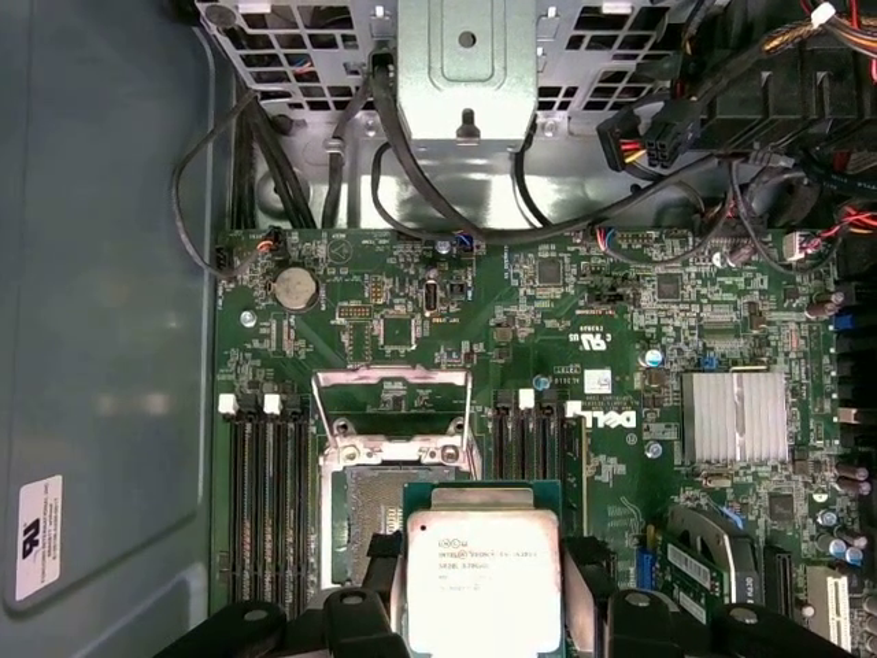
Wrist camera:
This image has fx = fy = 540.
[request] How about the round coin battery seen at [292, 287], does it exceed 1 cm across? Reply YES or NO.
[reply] YES
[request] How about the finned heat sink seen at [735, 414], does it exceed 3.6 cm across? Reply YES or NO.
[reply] YES
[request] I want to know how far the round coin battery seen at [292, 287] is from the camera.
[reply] 25.8 cm
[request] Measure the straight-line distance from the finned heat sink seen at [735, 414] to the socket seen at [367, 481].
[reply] 17.3 cm
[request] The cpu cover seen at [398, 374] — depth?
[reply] 25.9 cm
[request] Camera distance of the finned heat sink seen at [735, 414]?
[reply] 24.8 cm
